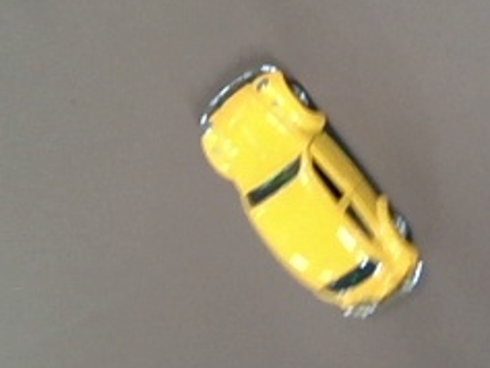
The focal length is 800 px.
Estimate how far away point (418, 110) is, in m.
0.312
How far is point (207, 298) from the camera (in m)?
0.363
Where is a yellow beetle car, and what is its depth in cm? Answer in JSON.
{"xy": [329, 226], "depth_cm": 30.6}
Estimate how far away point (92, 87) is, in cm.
33.9
